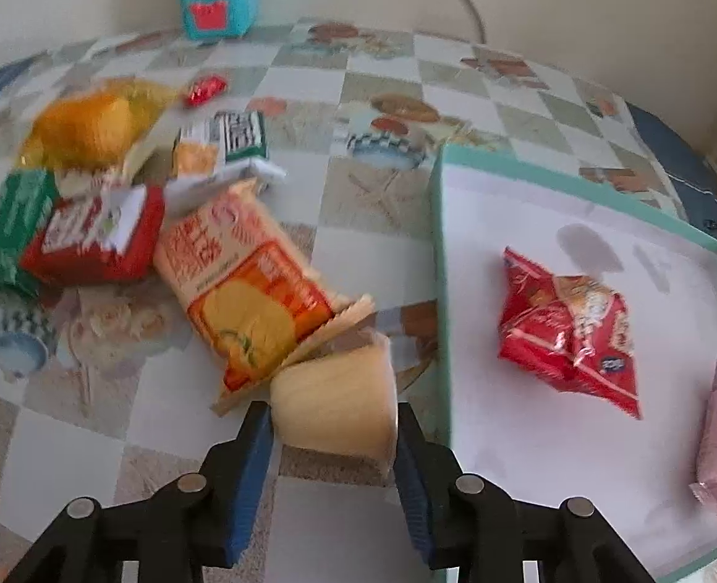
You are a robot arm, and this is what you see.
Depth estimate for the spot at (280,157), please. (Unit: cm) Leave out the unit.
22.4
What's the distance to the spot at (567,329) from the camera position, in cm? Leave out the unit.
13.2
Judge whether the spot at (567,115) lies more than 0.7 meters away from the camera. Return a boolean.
false
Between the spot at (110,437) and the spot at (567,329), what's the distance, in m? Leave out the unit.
0.192
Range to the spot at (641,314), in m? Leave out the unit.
0.196
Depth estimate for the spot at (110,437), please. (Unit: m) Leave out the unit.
0.127
